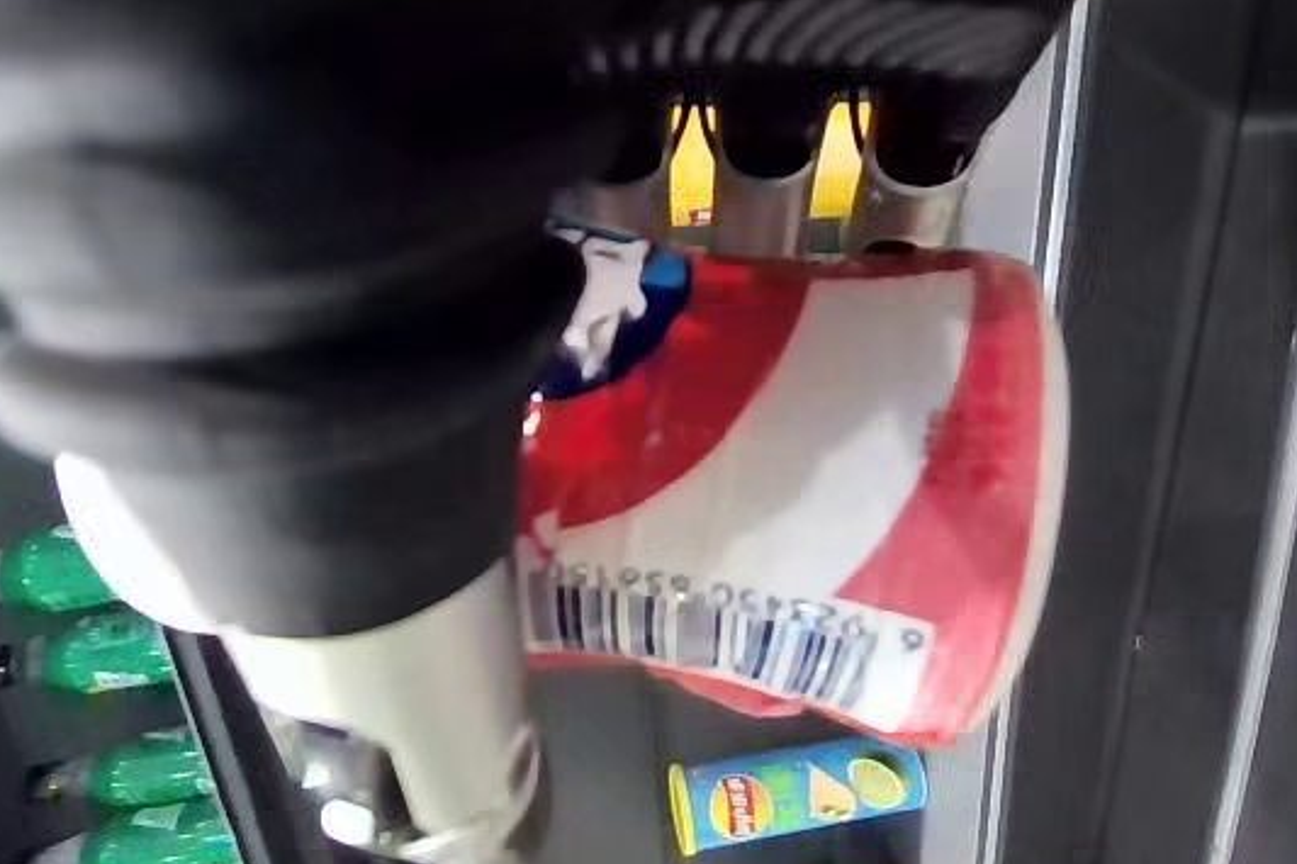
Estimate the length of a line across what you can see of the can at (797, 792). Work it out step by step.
True size ≈ 6.8 cm
Edge pixels: (788, 747), (805, 830)
Apparent size = √((805 - 788)² + (830 - 747)²) = 85 px
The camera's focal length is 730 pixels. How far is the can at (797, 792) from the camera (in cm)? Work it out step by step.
Depth = focal length · true size / apparent size = 730 · 6.8 / 85 = 58.4 cm
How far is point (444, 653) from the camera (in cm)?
7.0
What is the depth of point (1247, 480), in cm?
60.9
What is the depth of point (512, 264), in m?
0.057
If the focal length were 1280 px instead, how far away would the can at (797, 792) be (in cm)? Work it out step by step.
Depth = focal length · true size / apparent size = 1280 · 6.8 / 85 = 102.4 cm
